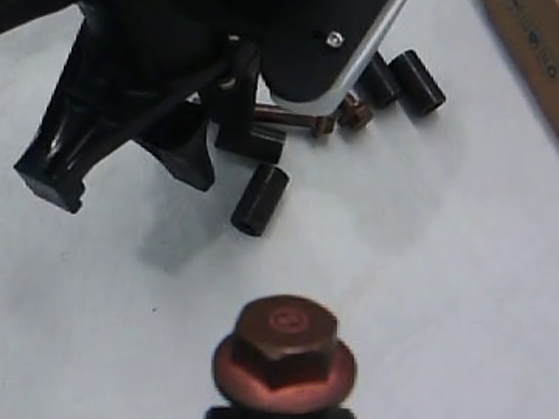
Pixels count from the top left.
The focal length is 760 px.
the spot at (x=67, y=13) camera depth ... 40.0 centimetres.
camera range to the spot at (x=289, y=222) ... 38.7 centimetres.
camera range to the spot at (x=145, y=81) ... 25.3 centimetres.
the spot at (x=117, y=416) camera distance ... 34.3 centimetres.
